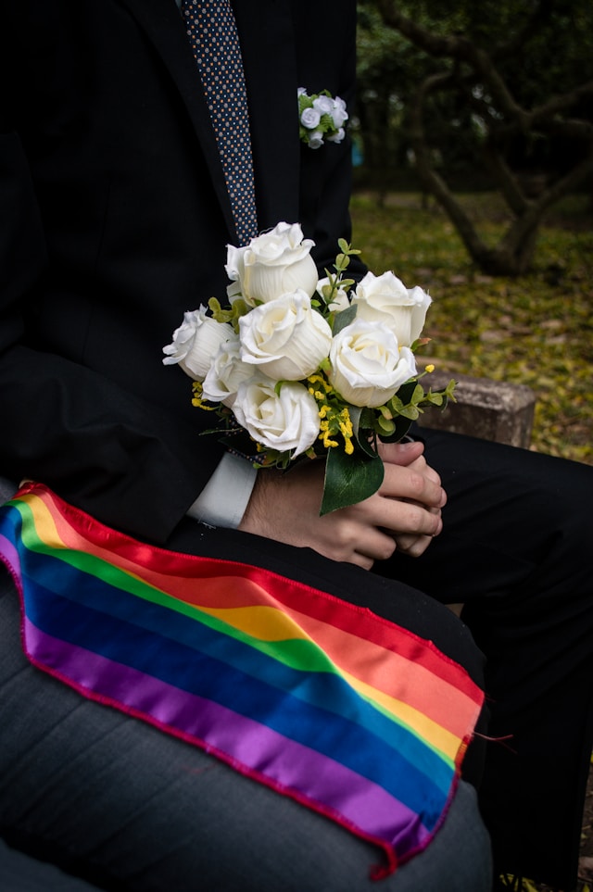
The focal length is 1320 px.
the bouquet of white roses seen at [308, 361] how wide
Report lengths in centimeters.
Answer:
Roughly 19.0 centimeters
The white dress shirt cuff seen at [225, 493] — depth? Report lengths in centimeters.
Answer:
Roughly 113.6 centimeters
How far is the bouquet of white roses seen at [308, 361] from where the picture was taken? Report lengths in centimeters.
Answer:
Roughly 101.9 centimeters
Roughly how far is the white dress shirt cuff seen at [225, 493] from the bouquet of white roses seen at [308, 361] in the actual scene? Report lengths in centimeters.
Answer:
Roughly 17.2 centimeters
